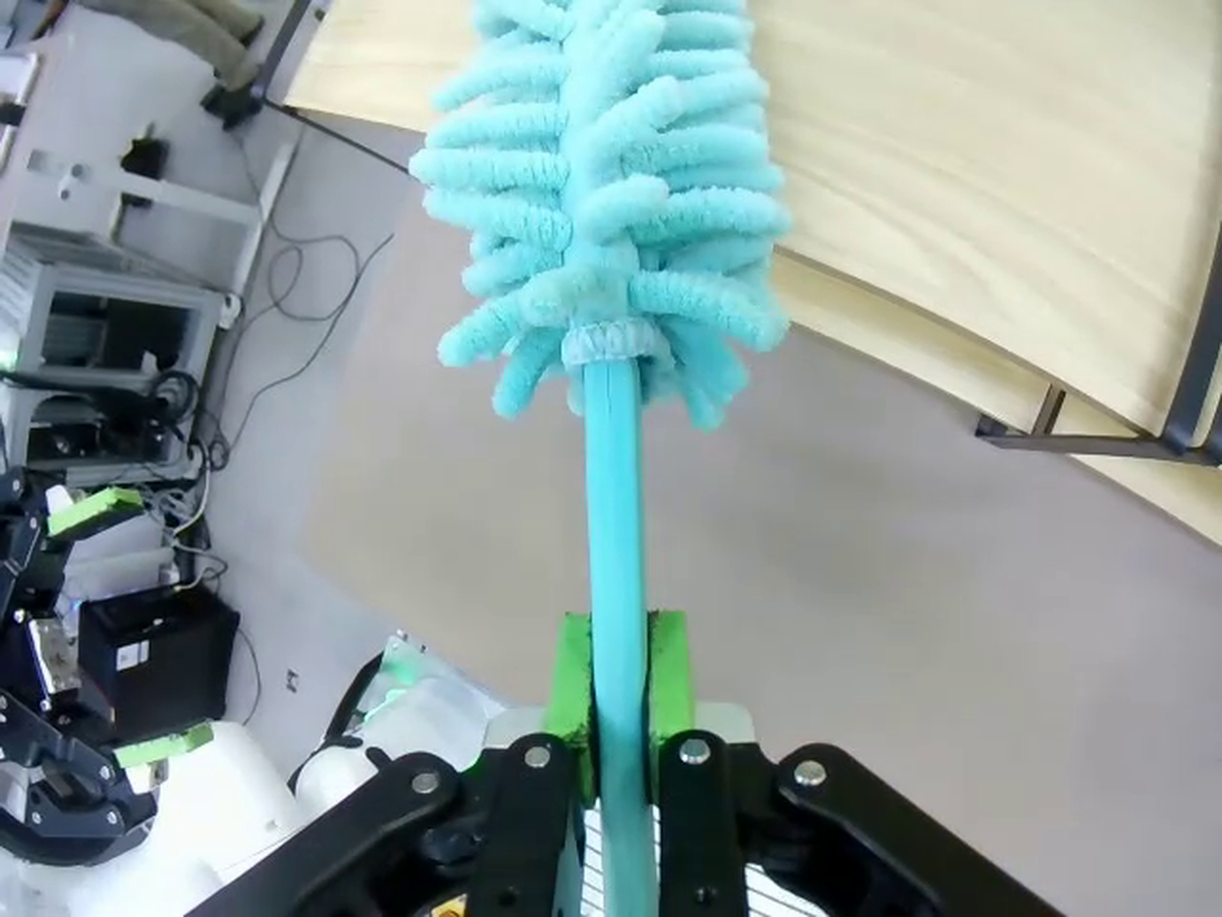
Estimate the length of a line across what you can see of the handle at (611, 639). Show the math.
True size ≈ 1.1 cm
Opposite edges: (590, 640), (645, 638)
Size in the image = √((645 - 590)² + (640 - 638)²) = 55 px
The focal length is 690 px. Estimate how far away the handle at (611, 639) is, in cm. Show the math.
Depth = focal length × true size / size in the image = 690 × 1.1 / 55 = 13.8 cm
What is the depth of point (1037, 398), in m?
0.348
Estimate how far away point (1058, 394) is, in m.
0.341
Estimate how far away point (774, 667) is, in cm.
56.9
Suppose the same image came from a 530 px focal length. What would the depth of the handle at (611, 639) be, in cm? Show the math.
Depth = focal length × true size / size in the image = 530 × 1.1 / 55 = 10.6 cm
